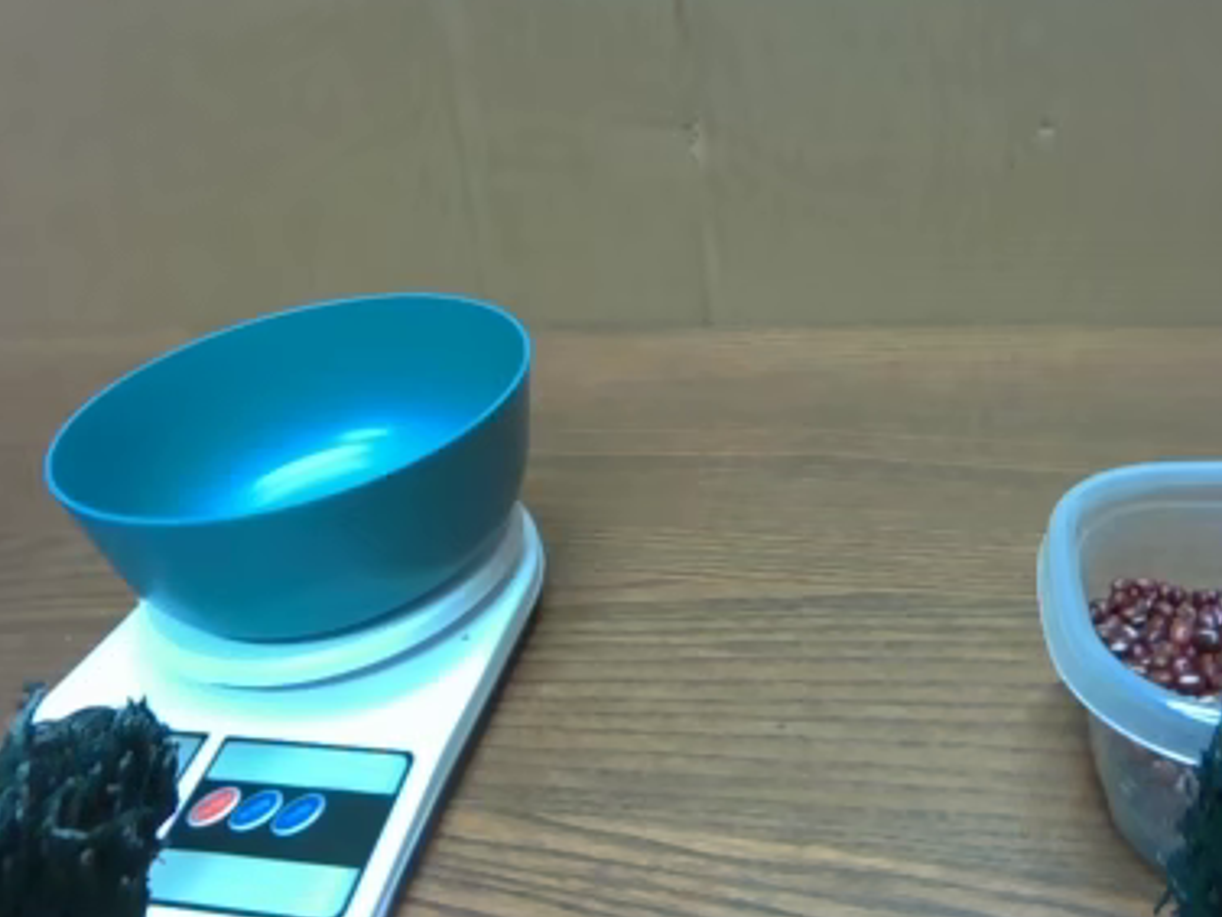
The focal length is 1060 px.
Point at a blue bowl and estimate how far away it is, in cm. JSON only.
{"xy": [290, 469], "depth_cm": 43.9}
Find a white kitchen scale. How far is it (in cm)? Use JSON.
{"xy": [320, 723], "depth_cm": 33.7}
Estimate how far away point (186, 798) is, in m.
0.32
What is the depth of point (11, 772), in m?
0.08
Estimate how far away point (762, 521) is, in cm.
45.5
